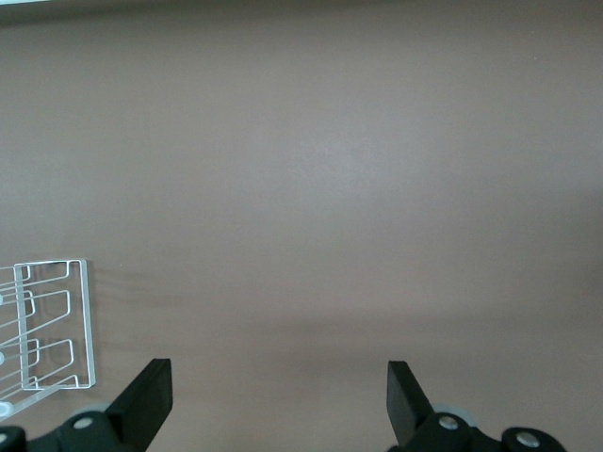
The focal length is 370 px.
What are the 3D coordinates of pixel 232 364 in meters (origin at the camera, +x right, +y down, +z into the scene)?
(-0.122, 0.228, 0.614)

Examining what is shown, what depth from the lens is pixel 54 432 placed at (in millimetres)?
105

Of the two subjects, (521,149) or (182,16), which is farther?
(182,16)

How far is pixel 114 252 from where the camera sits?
0.634 meters

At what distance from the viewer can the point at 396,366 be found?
0.170m

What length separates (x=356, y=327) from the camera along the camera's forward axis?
1.929ft

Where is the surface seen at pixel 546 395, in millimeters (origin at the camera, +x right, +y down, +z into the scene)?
(372, 254, 556)

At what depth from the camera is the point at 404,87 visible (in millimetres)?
569

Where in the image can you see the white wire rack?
[52,324]

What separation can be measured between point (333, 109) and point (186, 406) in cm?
55.8

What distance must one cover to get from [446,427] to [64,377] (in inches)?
29.58

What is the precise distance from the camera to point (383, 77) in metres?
0.573

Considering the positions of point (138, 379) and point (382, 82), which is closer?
point (138, 379)

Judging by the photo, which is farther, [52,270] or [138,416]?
[52,270]

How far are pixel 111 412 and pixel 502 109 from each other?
619mm

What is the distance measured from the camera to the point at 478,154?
0.559 meters

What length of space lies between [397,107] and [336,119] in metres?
0.096

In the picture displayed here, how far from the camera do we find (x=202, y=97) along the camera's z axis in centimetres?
60.8
